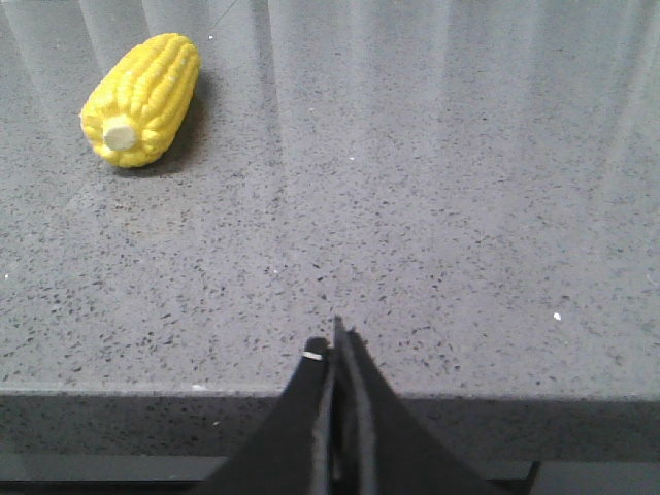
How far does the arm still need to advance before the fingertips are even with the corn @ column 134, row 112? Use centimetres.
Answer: 17 centimetres
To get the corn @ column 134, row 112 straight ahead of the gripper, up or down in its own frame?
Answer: Up
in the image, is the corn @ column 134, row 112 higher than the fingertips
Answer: Yes
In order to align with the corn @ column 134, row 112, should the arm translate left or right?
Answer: Left
